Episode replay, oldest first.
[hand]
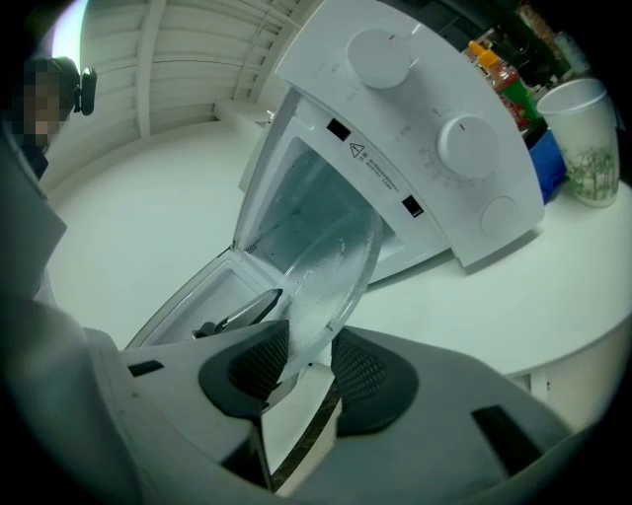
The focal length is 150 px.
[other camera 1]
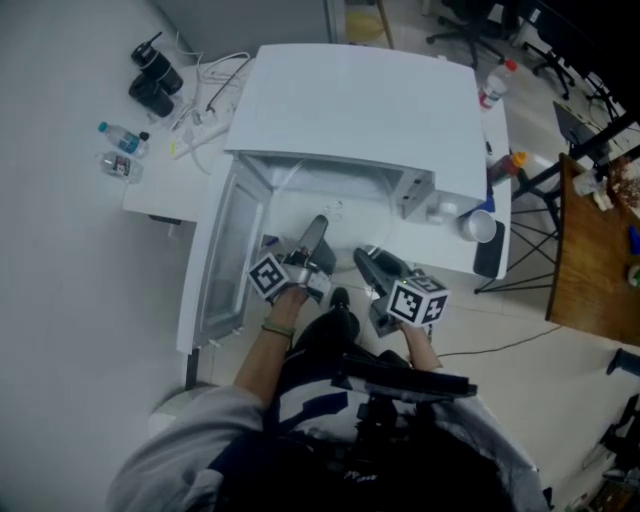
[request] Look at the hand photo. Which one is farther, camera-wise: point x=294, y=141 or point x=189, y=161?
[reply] Point x=189, y=161.
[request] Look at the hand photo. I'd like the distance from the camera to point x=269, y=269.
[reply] 35.5 cm.
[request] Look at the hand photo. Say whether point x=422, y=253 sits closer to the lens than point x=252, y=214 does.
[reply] Yes.
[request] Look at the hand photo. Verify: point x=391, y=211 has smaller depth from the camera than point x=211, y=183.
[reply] Yes.
